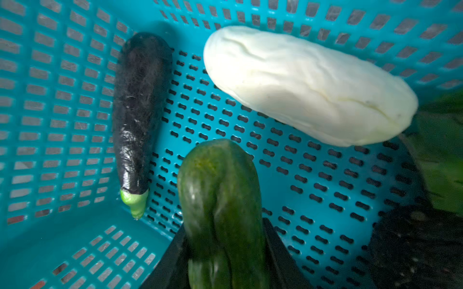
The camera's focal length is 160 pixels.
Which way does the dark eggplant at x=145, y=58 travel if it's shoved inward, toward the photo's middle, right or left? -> Right.
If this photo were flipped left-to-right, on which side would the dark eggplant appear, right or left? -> Right.
